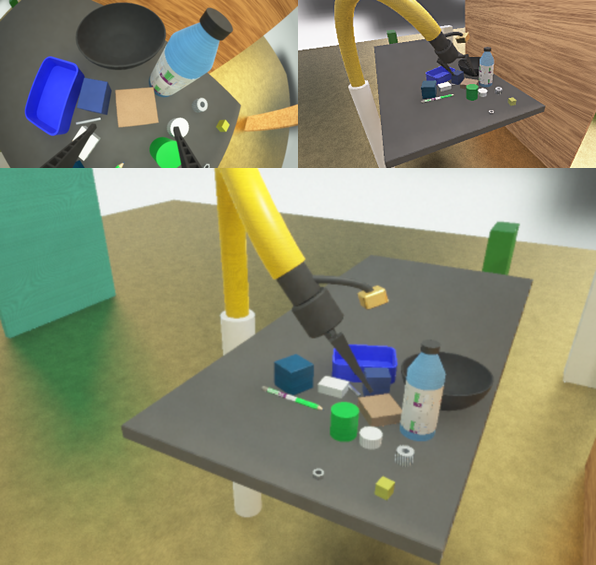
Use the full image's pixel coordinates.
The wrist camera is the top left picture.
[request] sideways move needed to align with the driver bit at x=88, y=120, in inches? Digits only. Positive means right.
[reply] -3.5
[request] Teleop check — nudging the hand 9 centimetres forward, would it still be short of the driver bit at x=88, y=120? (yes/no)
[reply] no
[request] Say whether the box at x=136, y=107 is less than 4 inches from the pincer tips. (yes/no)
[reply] yes
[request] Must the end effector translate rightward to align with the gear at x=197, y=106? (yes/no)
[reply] yes
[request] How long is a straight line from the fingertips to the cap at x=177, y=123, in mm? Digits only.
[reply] 97
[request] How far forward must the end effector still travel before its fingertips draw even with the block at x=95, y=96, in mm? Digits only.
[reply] 25
